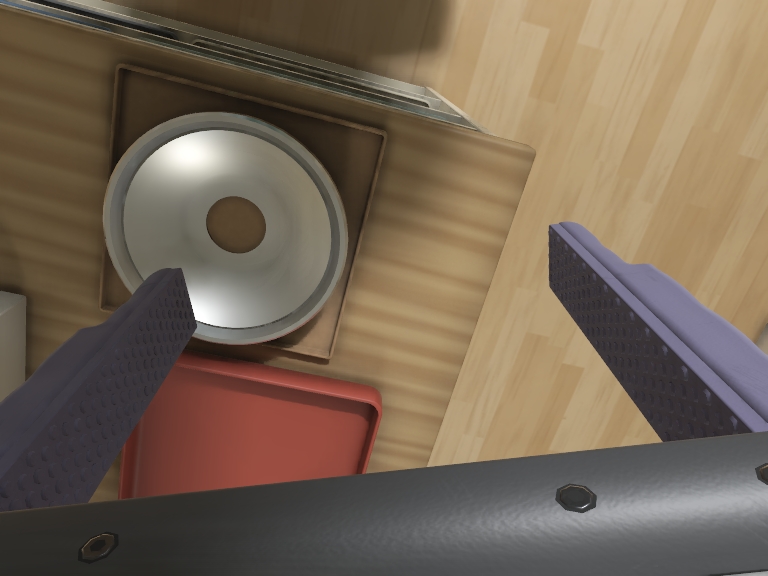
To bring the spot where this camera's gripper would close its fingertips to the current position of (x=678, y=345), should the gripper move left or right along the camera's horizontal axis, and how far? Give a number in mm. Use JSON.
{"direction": "right", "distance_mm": 66}

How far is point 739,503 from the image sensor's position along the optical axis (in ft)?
0.217

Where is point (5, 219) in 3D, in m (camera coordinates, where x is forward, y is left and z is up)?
(0.489, 0.319, 0.058)

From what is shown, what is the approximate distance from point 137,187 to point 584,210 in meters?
1.154

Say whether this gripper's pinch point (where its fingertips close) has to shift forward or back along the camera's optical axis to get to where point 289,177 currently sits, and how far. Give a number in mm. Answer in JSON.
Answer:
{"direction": "forward", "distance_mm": 248}

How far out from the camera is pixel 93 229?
494 mm

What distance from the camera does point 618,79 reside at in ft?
4.169

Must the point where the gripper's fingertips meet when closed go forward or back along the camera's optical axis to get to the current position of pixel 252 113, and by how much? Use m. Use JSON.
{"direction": "forward", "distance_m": 0.248}

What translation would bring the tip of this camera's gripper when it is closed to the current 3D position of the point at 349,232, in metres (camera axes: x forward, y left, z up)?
(0.287, 0.024, 0.043)

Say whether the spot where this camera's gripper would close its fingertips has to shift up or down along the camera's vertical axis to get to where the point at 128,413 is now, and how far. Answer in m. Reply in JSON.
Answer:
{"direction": "down", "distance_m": 0.037}

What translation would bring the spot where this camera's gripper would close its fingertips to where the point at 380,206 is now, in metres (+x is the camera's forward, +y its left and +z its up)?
(0.282, -0.003, 0.065)

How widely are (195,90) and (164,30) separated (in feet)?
1.774

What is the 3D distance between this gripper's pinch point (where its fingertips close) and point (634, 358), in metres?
0.098

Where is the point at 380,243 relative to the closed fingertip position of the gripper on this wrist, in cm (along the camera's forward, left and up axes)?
(29.5, -0.3, 3.5)

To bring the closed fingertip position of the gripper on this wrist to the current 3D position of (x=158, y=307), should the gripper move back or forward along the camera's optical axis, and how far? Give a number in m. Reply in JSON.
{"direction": "back", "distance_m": 0.026}

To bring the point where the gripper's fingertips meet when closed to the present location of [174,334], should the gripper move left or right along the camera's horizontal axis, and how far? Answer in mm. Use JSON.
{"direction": "left", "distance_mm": 63}

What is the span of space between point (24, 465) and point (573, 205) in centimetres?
138.8

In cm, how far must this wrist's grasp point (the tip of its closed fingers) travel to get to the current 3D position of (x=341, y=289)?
30.8

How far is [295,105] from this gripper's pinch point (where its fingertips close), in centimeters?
29.3

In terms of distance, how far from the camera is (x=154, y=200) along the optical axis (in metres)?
0.463
